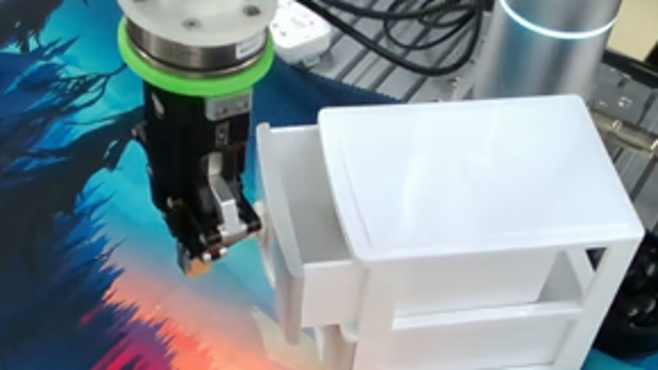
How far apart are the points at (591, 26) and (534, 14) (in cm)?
5.8
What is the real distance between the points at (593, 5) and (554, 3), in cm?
3.8
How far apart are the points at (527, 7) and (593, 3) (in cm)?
6.4
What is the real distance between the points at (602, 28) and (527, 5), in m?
0.082
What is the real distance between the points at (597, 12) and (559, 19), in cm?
3.8
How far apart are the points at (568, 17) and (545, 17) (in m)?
0.022
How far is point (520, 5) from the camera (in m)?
1.027
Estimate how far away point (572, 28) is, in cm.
102.2
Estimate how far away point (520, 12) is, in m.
1.032
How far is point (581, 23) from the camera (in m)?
1.019
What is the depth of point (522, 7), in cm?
102.6
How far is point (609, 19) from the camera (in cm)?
103.8
